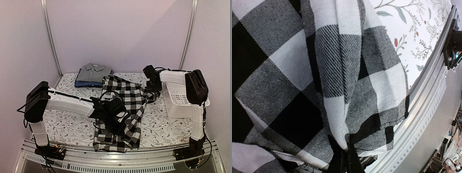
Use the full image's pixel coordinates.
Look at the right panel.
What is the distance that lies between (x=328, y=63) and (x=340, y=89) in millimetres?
15

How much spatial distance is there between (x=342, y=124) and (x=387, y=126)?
0.199ft

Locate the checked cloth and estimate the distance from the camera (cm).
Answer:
(338,71), 6.5 cm

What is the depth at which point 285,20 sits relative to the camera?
7.7cm

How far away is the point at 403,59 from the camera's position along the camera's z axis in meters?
0.155

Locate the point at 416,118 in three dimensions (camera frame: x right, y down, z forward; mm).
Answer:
(133, 62, 209)

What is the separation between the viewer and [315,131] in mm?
109

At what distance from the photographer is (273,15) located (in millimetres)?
71

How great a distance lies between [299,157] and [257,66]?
0.090m

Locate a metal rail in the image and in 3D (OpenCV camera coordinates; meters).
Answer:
(419, 119), at (0.145, 0.066, 0.215)

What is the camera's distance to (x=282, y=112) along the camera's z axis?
0.090m

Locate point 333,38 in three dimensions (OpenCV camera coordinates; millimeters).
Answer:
(-7, -25, 61)

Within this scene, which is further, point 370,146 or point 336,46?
point 370,146

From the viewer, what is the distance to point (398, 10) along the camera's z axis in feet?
0.447

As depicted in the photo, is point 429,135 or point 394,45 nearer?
point 394,45

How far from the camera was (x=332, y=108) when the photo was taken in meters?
0.069

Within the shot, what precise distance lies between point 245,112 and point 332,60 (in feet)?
0.251

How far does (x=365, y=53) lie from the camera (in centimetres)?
9.7
